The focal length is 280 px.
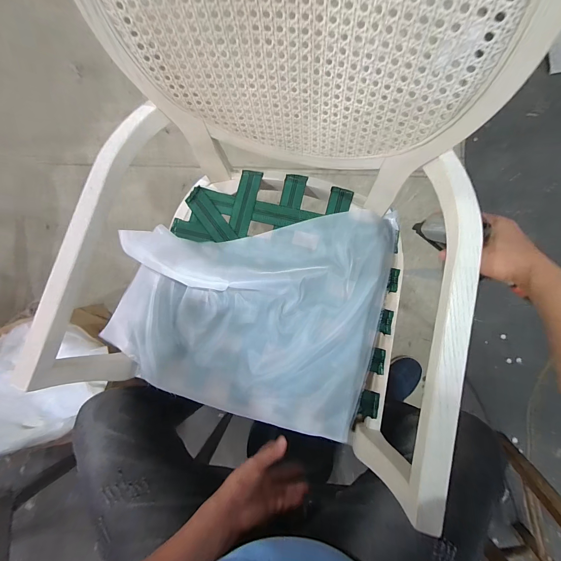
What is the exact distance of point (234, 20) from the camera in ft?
0.98

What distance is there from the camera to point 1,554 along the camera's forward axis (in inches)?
24.34

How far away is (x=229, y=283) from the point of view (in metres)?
0.50

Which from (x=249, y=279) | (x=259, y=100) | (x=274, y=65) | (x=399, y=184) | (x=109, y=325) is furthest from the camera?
(x=109, y=325)

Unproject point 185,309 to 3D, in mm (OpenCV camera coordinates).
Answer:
(-189, 58, 566)

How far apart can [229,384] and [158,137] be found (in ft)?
3.05

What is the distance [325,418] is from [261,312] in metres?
0.22

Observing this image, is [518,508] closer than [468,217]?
No

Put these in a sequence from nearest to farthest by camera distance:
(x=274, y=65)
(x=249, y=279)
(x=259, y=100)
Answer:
(x=274, y=65)
(x=259, y=100)
(x=249, y=279)

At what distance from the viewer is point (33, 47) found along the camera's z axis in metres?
1.25

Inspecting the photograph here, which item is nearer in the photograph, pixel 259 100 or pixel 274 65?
pixel 274 65

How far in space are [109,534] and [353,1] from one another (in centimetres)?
71.1

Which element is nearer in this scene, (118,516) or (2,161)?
(118,516)

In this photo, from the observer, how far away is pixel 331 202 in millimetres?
564

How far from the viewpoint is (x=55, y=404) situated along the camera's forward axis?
831mm

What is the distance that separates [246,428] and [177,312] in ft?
2.06

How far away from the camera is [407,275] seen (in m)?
0.95

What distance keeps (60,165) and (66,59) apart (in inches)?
17.66

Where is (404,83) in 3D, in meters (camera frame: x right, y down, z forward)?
(0.132, -0.209, 0.301)

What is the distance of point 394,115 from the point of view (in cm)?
33.9

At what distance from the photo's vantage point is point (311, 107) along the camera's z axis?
0.38 m

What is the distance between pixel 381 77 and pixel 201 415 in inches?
40.13

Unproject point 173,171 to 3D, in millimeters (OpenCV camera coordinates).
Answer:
(-417, -427, 1106)
